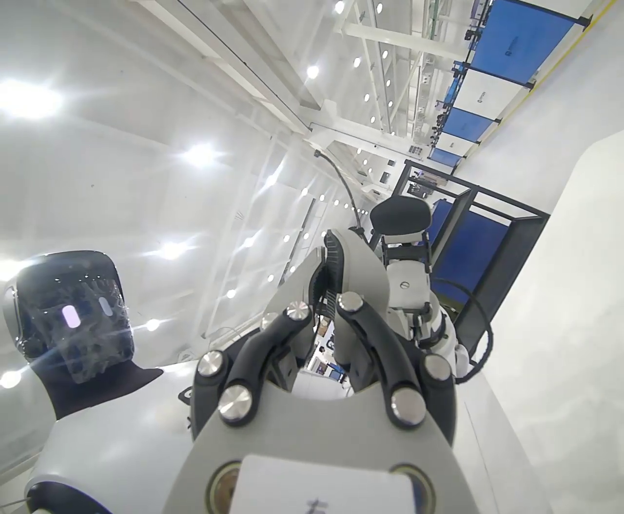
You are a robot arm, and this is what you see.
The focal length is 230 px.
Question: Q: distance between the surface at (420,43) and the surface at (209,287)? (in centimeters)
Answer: Around 576.3 centimeters.

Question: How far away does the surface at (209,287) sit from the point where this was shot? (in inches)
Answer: Around 183.5 inches.

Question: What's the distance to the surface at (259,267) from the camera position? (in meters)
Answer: Around 5.793 meters.

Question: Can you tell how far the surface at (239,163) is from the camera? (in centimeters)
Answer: Around 427.3 centimeters.

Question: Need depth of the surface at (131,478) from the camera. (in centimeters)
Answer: Around 22.6 centimeters.

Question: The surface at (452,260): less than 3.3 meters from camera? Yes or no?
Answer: Yes.

